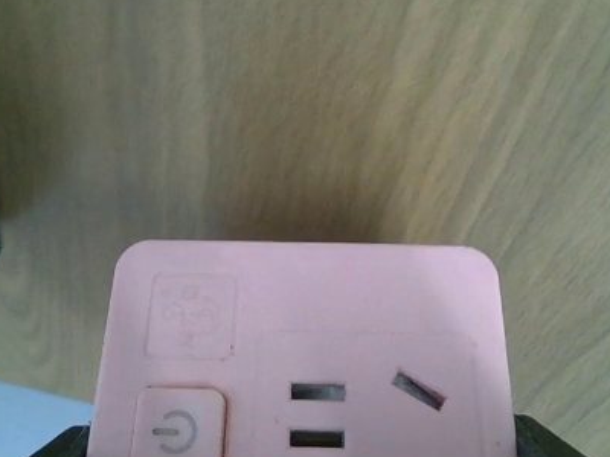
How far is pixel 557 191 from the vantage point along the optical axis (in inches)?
4.45

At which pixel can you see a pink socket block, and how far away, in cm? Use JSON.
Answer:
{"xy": [305, 418], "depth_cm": 8.0}

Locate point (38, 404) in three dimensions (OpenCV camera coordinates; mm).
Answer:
(-102, 68, 226)

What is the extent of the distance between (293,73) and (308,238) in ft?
0.14

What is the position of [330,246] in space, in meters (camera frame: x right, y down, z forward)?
(0.004, 0.003, 0.091)

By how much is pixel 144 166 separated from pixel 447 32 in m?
0.07

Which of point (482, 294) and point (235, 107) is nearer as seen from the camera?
point (482, 294)

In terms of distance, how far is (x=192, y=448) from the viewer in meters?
0.08

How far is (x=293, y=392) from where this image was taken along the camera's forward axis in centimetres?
8.2

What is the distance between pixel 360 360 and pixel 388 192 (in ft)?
0.15

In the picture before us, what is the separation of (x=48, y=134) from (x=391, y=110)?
0.233 feet

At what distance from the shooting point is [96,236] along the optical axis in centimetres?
14.6

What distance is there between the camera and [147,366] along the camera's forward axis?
3.27 inches

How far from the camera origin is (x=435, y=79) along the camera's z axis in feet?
0.33

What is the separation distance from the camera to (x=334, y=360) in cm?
8.4

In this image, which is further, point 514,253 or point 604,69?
point 514,253

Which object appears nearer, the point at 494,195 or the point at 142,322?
the point at 142,322

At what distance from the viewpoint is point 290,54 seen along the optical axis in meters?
0.10
